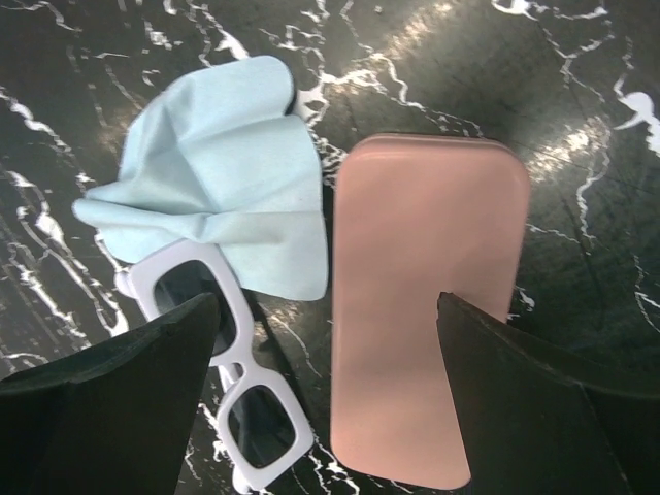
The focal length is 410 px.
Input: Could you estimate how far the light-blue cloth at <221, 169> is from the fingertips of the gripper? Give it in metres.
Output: 0.086 m.
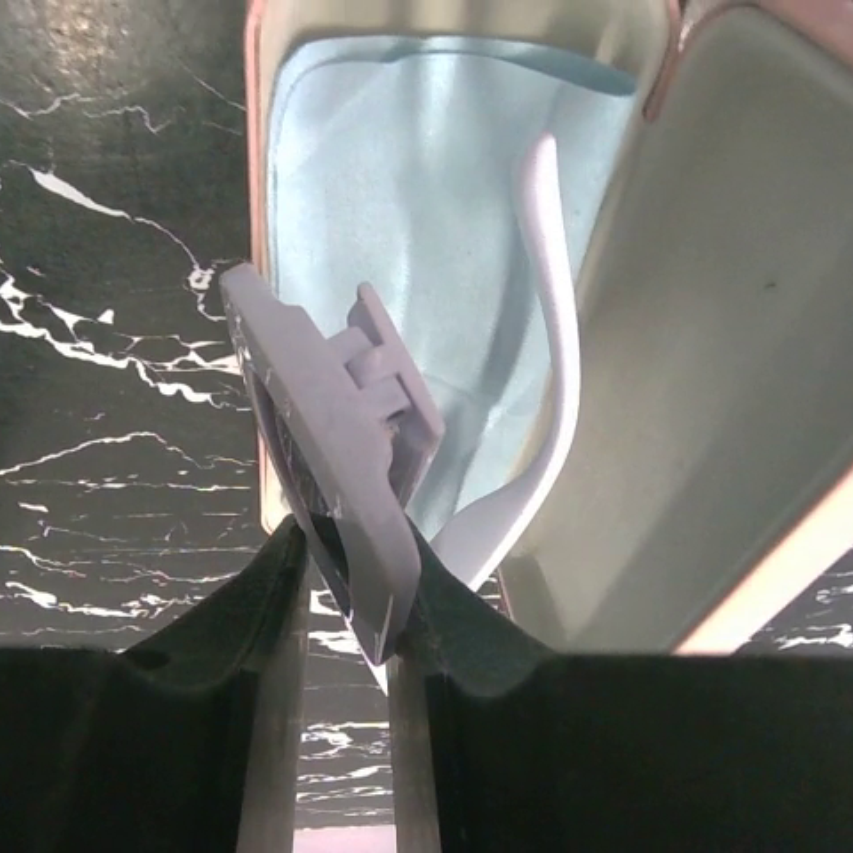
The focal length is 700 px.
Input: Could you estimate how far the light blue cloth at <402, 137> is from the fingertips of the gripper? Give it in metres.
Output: 0.078 m.
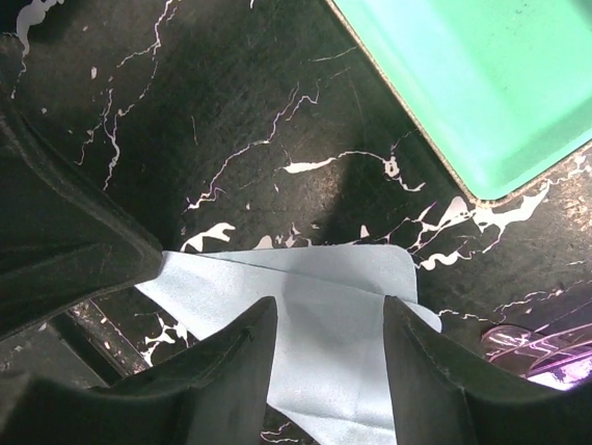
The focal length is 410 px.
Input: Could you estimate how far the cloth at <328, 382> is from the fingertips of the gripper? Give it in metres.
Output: 0.043 m.
